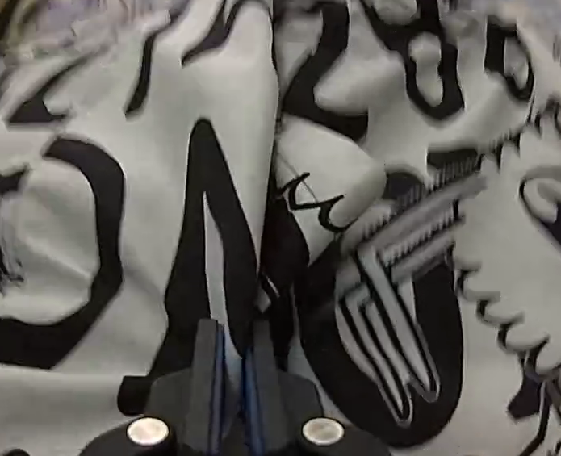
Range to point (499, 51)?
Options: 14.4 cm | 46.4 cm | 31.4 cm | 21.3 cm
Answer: 21.3 cm
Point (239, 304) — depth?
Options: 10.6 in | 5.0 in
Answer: 5.0 in
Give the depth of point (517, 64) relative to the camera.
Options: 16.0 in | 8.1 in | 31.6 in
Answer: 8.1 in
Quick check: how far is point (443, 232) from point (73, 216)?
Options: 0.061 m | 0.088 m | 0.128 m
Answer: 0.128 m
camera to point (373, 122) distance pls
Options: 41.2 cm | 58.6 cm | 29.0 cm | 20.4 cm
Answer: 20.4 cm
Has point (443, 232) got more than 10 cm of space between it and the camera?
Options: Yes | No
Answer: Yes
